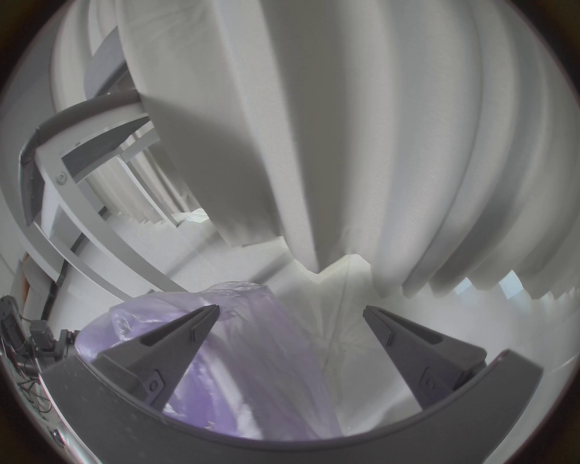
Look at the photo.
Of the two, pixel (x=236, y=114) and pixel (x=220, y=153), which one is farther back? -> Pixel (x=220, y=153).
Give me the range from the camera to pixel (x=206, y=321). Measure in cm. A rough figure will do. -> Around 7 cm.
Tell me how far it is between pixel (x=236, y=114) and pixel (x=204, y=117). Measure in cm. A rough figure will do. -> Around 5 cm.
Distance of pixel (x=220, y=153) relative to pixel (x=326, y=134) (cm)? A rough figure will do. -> Around 19 cm.
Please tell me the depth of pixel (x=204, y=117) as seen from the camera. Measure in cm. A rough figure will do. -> Around 19 cm.
